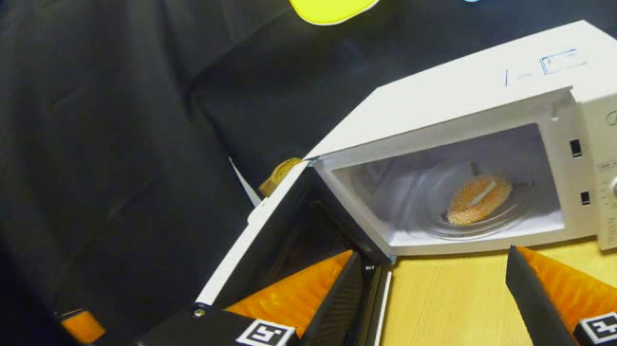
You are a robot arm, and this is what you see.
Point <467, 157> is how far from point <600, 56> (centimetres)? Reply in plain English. Measured in 3D, the distance from point <600, 56> to point <467, 157> is 36.4 cm.
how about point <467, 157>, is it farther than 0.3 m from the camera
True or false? True
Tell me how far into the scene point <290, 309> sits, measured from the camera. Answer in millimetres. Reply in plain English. Point <290, 309> sits 108 mm from the camera.
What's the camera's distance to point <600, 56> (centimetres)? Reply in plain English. Along the camera's viewing axis, point <600, 56> is 16.7 cm out.
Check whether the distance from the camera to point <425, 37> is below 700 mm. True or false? True
